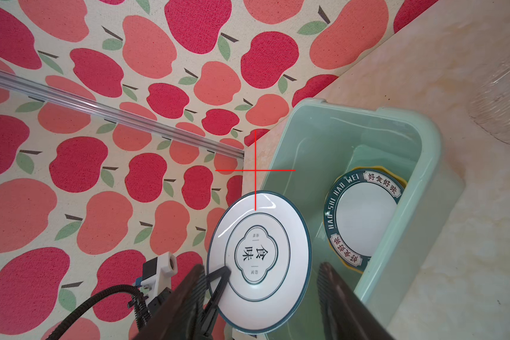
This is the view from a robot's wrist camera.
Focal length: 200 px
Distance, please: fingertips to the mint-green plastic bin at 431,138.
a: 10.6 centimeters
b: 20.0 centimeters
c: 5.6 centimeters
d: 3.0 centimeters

b

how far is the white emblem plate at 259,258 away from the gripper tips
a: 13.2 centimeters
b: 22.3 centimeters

b

